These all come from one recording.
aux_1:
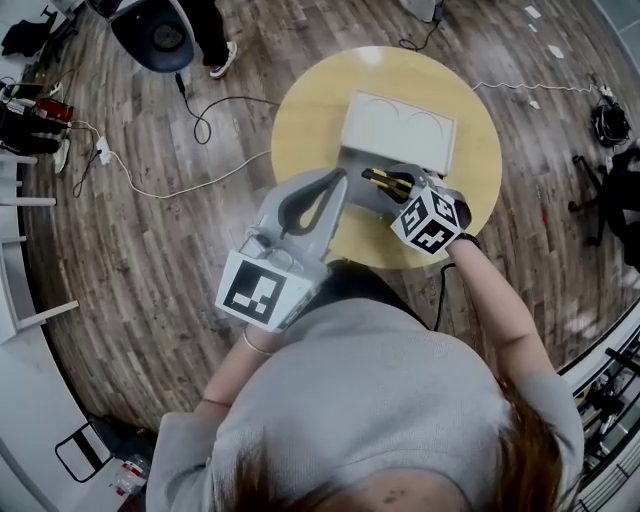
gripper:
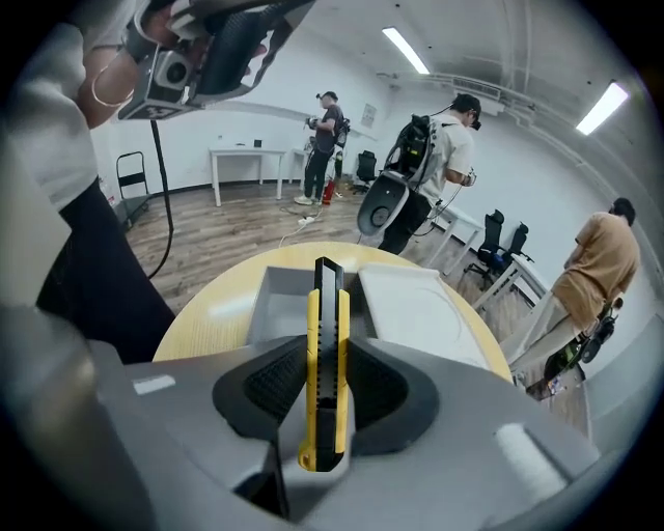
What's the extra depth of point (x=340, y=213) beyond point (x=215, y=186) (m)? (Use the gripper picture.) Approximately 0.76m.
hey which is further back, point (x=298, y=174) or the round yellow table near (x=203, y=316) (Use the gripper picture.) Point (x=298, y=174) is more distant.
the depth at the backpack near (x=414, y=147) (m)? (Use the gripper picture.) Depth: 0.72m.
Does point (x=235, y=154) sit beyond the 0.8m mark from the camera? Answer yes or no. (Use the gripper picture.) yes
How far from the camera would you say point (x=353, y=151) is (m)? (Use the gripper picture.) Somewhere near 3.36m.
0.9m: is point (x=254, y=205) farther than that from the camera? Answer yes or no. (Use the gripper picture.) yes
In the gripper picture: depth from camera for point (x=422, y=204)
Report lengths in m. Somewhere near 0.85m.
